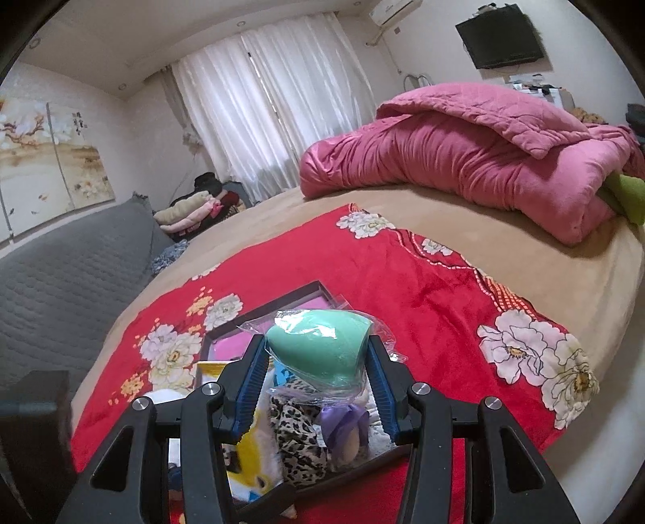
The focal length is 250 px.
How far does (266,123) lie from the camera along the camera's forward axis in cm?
242.8

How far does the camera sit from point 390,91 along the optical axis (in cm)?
255.2

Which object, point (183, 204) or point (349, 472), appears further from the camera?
point (183, 204)

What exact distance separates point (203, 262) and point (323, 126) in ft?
7.970

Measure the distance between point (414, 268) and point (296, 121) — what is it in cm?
278.7

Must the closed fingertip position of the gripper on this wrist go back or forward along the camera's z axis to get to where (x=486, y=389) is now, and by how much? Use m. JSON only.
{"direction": "forward", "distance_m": 0.045}

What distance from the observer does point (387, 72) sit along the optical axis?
2407 mm

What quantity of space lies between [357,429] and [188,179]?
121.05 inches

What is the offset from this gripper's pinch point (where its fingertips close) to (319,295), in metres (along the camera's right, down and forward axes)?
(0.001, -0.004, 0.287)

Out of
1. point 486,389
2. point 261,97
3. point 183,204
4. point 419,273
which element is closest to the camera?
point 486,389

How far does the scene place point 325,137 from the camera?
2648mm

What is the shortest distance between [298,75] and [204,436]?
10.747ft

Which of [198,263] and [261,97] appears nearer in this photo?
[198,263]

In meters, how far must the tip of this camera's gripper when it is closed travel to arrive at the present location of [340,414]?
0.062

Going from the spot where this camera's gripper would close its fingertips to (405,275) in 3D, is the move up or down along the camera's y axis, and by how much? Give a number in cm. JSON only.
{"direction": "up", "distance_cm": 3.7}

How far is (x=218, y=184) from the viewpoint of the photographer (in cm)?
238.4

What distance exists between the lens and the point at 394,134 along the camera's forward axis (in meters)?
0.705

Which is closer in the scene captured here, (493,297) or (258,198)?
(493,297)

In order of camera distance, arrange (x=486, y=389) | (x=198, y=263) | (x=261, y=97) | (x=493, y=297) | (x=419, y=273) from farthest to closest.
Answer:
(x=261, y=97), (x=198, y=263), (x=419, y=273), (x=493, y=297), (x=486, y=389)

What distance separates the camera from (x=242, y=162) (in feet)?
8.347

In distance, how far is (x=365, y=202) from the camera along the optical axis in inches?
31.95

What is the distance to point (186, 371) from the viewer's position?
1.221 ft

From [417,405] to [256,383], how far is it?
63 mm

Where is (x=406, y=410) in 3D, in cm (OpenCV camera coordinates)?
(2.9, 4.4, 6.9)

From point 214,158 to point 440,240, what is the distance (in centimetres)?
274.8

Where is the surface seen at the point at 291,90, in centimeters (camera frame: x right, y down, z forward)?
(-30.9, -217.4, 230.4)

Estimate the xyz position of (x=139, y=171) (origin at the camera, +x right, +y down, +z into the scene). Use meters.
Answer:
(-1.960, -1.153, 2.033)
